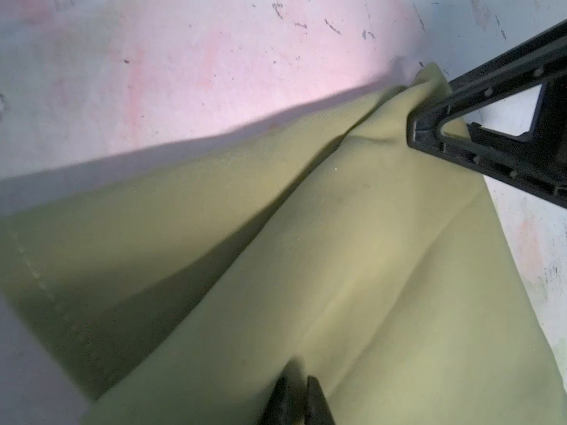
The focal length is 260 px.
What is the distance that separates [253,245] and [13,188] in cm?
6.7

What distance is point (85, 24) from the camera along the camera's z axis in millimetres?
90

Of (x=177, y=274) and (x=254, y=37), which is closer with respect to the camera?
(x=177, y=274)

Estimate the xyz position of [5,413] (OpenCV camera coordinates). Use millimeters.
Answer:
(-72, 48, 67)

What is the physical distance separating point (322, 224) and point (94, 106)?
0.269ft

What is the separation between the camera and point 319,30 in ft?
0.435

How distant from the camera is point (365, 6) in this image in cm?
15.0

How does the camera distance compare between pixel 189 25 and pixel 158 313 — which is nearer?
pixel 158 313

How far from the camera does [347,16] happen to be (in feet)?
0.469

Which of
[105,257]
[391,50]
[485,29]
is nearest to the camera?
[105,257]

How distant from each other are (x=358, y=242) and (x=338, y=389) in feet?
0.181

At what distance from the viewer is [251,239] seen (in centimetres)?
9.6

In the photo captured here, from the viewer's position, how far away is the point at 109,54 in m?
0.092

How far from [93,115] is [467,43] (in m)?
0.245

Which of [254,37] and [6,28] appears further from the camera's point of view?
[254,37]

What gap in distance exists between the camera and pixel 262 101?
11.3cm

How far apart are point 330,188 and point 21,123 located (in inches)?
3.79

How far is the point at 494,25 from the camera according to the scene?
0.225 meters

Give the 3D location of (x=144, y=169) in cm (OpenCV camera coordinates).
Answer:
(-4.6, -1.3, 9.1)

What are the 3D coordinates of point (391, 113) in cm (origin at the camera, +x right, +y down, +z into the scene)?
(5.4, -4.6, 13.3)

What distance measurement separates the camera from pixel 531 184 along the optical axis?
0.116 metres

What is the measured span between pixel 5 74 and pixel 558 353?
38.5cm

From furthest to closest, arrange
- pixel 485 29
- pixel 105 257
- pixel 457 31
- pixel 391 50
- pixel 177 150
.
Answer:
pixel 485 29 > pixel 457 31 > pixel 391 50 > pixel 177 150 > pixel 105 257
